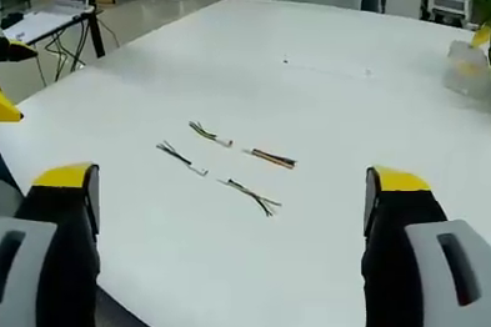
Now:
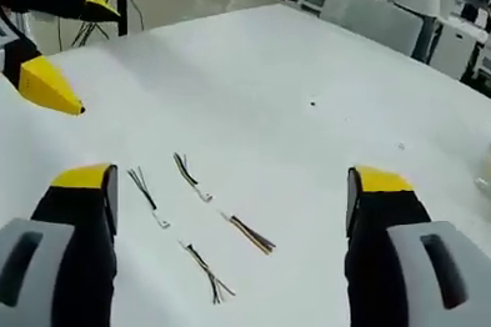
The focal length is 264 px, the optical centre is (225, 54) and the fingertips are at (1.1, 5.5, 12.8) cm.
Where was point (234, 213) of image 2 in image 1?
[254, 147]
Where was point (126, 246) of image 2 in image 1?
[178, 198]
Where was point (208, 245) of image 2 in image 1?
[243, 175]
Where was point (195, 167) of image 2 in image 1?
[209, 126]
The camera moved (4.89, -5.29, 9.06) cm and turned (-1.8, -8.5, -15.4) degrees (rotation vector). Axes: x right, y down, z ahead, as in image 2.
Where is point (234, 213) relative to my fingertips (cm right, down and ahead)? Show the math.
Same point in image 1: (254, 147)
Lens distortion: too large to triangulate
Depth ≈ 28.3 cm
Right of the camera ≈ 1.1 cm
Down from the camera ≈ 19.7 cm
From the fingertips = (right, down, depth) − fingertips = (1.1, 19.7, 28.3) − (1.1, 5.5, 12.8) = (0.0, 14.2, 15.5) cm
Is that point where the fingertips would close? no
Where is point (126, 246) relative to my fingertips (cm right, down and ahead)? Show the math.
Same point in image 1: (178, 198)
Lens distortion: too large to triangulate
Depth ≈ 21.9 cm
Right of the camera ≈ -10.9 cm
Down from the camera ≈ 21.3 cm
From the fingertips = (right, down, depth) − fingertips = (-10.9, 21.3, 21.9) − (1.1, 5.5, 12.8) = (-12.0, 15.8, 9.1) cm
Is that point where the fingertips would close? no
